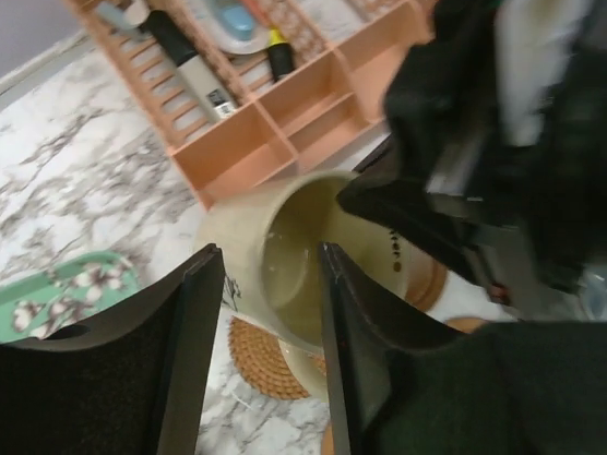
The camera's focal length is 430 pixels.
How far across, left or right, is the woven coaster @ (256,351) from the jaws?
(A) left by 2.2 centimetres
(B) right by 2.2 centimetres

A

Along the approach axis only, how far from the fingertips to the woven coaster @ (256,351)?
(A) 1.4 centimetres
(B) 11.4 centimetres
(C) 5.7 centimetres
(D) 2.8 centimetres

C

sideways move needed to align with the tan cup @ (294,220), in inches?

Right by 0.4 inches

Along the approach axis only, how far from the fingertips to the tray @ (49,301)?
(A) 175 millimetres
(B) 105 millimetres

B

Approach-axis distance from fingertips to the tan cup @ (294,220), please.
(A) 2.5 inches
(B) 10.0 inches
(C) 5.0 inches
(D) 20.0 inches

A

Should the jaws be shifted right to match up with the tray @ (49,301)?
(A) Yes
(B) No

B

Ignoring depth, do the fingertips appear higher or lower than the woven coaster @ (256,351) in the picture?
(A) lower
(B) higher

B

